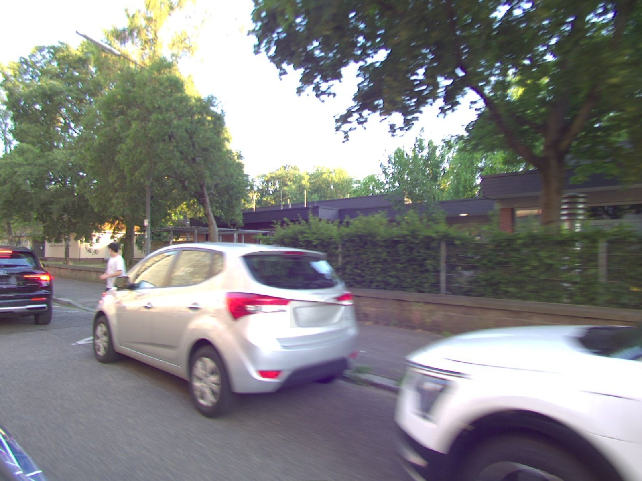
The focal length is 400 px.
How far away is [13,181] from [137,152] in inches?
481

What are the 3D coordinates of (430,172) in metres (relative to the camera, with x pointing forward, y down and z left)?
(54.01, -8.93, -14.80)

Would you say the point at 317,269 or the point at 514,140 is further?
the point at 514,140

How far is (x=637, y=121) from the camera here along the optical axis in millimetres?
6973

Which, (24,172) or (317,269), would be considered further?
(24,172)

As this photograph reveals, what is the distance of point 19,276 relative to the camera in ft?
24.0

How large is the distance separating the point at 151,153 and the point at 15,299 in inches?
254

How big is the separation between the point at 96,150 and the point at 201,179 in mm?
3886

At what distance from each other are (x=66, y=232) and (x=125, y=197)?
53.1 feet

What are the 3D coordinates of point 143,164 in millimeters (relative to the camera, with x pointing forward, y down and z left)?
(12756, -2365, 5657)

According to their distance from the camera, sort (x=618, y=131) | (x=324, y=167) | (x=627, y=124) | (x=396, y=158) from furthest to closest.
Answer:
(x=324, y=167) > (x=396, y=158) > (x=627, y=124) > (x=618, y=131)

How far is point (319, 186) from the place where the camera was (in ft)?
232

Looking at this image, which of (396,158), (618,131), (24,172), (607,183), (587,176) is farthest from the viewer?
(396,158)

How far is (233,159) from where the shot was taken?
16.6m

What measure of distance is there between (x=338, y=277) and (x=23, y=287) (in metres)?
6.46

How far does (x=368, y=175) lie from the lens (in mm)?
64280

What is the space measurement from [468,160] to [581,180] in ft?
113

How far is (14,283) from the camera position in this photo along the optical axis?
7.28 metres

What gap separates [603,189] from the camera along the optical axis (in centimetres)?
1196

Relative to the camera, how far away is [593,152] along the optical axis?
8.11 metres

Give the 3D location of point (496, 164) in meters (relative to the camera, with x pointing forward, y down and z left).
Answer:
(36.86, -6.78, -16.14)

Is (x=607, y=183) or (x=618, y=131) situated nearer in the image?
(x=618, y=131)

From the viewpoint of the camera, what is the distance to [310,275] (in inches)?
152
